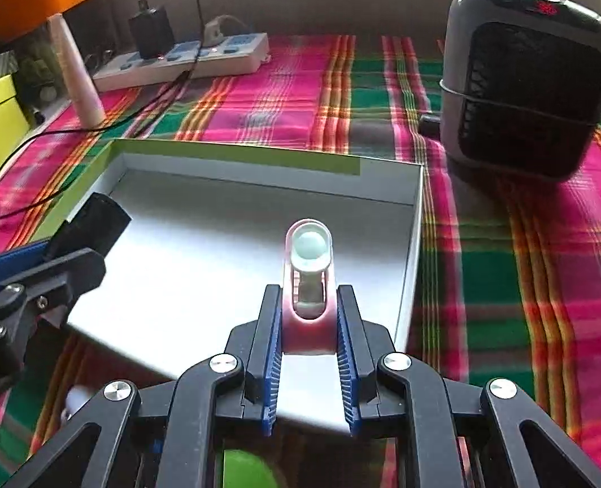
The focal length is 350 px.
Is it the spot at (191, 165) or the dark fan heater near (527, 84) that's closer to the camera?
the dark fan heater near (527, 84)
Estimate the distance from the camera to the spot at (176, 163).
9.8 in
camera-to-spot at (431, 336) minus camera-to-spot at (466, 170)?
-2.6 in
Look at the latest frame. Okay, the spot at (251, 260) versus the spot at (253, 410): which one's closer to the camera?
the spot at (253, 410)
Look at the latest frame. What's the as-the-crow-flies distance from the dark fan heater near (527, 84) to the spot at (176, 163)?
9.8 in
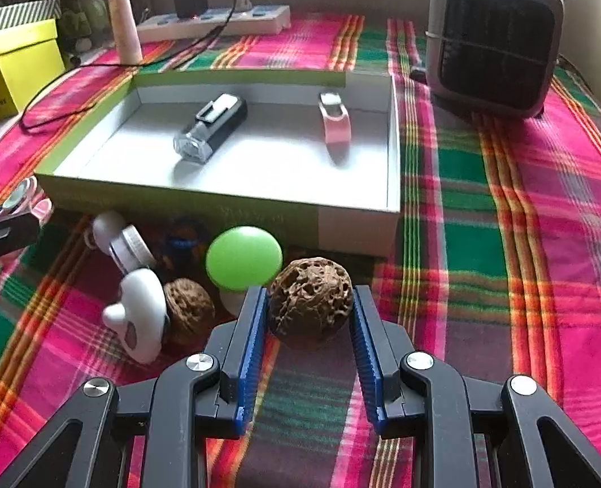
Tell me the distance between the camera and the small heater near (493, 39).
8.2 in
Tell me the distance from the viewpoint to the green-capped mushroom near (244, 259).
5.8 in
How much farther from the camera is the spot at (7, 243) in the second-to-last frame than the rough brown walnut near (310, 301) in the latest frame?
5.5 in
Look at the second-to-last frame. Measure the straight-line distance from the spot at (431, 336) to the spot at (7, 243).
14.1 in
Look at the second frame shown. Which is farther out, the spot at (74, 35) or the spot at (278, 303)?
the spot at (74, 35)
